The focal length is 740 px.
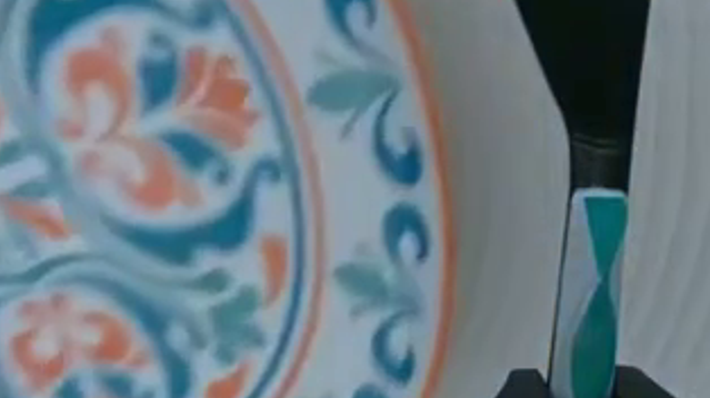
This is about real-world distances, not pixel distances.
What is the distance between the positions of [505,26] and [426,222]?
3.6 cm

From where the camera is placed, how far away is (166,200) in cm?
15.1

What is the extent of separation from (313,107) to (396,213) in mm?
23

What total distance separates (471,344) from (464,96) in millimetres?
51

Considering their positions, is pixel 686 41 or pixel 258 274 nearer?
pixel 686 41

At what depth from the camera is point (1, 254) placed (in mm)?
169

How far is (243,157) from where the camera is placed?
142mm

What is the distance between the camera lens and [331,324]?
144mm

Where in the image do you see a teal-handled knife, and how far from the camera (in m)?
[579,371], 0.087 m

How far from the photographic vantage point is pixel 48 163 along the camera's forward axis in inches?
6.21

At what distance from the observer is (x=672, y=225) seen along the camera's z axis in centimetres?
12.5

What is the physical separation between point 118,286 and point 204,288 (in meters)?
0.020

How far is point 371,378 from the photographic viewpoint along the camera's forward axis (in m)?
0.141

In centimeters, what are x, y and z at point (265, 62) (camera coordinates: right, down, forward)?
(-1.4, -2.3, 13.3)

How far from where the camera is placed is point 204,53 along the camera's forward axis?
0.452 ft

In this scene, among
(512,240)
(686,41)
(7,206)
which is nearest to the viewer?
(686,41)

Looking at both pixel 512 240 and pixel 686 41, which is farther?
pixel 512 240

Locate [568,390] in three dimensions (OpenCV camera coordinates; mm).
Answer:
(27, 24, 88)
